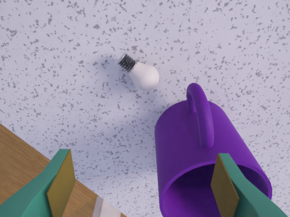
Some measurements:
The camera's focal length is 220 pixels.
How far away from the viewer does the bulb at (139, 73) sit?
About 19.6 cm.

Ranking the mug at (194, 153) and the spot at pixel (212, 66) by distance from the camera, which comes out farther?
The spot at pixel (212, 66).

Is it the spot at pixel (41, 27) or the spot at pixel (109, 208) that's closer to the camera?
The spot at pixel (41, 27).

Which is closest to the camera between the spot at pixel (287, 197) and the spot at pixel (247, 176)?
The spot at pixel (247, 176).

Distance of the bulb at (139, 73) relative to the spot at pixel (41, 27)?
About 9.9 cm.

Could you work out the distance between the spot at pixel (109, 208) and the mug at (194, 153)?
About 153.6 cm.

